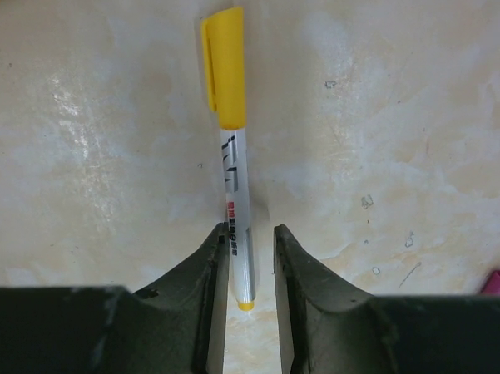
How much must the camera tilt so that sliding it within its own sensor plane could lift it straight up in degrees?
63 degrees
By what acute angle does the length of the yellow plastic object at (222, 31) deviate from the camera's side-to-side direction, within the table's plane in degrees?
89 degrees
